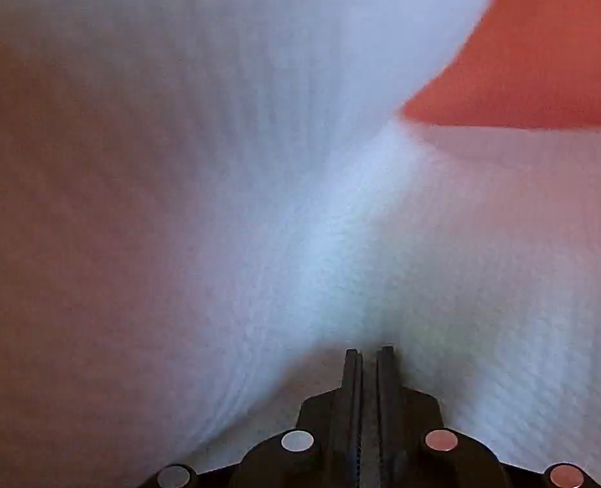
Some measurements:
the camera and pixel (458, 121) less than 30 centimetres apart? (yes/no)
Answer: Yes
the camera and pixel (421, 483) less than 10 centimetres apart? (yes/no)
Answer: Yes
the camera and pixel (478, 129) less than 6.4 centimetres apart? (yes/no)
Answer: No
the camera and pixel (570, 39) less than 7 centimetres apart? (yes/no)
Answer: No
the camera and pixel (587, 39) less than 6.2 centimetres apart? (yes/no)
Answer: No
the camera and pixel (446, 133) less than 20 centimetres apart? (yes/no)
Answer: Yes
